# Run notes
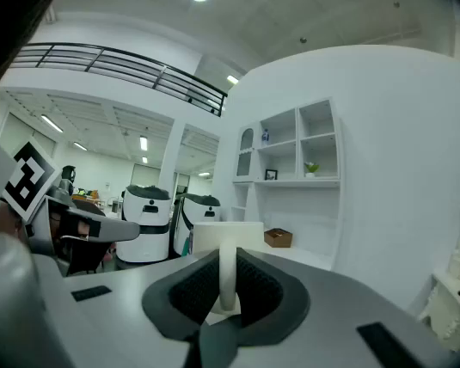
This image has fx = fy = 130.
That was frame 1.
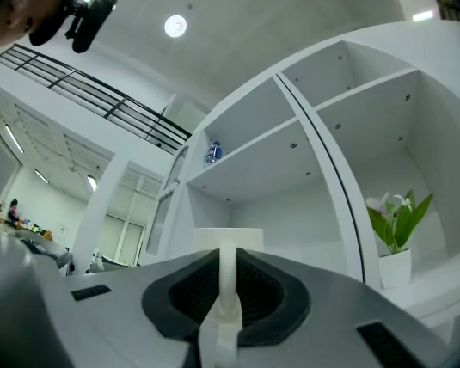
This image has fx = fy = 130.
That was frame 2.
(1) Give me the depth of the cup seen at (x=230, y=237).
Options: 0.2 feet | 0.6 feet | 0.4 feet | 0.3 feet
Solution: 0.4 feet
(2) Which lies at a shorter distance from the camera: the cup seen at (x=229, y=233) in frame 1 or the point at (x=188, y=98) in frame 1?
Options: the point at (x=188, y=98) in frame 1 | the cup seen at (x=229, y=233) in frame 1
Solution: the cup seen at (x=229, y=233) in frame 1
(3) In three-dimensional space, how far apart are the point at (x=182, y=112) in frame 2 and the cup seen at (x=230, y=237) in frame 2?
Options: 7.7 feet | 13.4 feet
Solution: 13.4 feet
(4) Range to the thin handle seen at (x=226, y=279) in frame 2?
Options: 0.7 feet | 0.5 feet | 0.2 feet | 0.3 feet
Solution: 0.3 feet
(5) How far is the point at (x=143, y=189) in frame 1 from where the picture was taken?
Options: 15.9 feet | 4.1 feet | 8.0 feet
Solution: 4.1 feet
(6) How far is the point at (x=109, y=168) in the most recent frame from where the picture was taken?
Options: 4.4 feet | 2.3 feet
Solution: 4.4 feet
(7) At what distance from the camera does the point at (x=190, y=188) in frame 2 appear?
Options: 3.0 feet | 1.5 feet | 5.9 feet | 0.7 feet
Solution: 1.5 feet
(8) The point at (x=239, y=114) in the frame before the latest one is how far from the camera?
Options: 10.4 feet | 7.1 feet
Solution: 7.1 feet
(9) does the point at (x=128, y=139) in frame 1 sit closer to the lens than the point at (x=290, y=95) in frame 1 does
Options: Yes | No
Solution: No
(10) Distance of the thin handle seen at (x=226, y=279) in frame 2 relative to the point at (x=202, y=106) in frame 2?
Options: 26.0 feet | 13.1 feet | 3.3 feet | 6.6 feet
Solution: 13.1 feet
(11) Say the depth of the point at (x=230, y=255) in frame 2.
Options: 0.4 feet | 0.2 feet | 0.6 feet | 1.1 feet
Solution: 0.4 feet
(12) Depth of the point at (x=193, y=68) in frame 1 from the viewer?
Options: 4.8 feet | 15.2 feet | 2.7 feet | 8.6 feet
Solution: 8.6 feet
